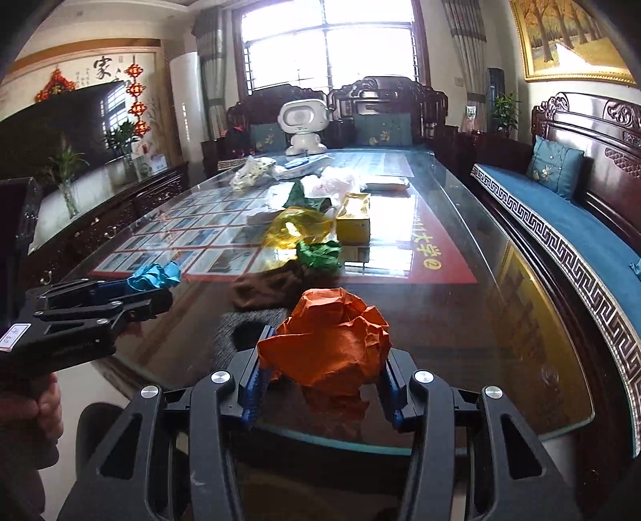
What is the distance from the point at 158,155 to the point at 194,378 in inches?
94.51

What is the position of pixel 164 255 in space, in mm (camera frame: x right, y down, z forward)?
(-286, -25, 390)

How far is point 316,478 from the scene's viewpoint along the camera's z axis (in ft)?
0.386

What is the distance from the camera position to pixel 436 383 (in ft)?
0.232

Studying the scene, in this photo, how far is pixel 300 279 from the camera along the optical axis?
26.3 centimetres

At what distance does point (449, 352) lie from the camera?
187 mm

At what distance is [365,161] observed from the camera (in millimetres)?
897

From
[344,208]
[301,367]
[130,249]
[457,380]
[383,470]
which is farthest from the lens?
[130,249]

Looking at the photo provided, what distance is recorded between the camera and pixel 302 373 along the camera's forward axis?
8.8cm

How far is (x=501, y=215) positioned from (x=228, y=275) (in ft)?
4.003

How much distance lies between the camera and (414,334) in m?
0.211

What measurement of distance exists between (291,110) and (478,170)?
1135mm

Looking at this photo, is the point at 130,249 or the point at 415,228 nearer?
the point at 415,228

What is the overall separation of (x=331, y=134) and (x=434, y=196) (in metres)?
1.530

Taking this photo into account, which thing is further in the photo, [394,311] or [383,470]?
[394,311]

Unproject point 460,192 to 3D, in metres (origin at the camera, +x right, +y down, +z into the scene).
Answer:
(0.370, -0.201, 0.545)

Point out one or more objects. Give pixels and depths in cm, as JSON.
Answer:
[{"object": "green paper ball", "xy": [319, 255], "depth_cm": 28.1}, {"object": "brown cloth", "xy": [269, 287], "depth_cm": 27.2}, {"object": "crumpled orange paper ball", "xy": [329, 345], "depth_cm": 9.1}, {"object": "yellow box", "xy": [353, 219], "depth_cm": 33.8}]

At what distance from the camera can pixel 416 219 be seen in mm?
412
